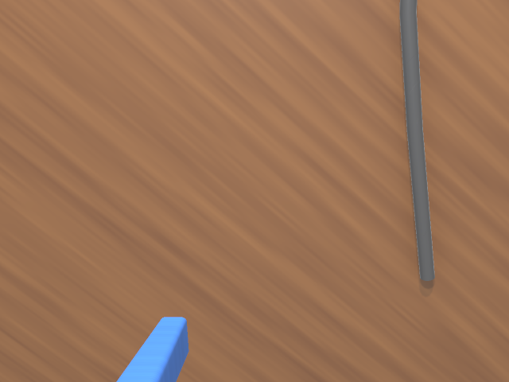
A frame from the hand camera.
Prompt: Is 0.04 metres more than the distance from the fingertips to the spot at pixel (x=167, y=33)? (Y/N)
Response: N

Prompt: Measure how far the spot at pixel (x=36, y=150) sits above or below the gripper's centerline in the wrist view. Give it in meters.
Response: Roughly 0.028 metres up.

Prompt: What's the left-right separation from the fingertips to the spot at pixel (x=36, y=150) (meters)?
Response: Probably 0.101 metres to the left.

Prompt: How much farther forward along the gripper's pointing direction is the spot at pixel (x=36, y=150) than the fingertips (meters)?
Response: Close to 0.068 metres.

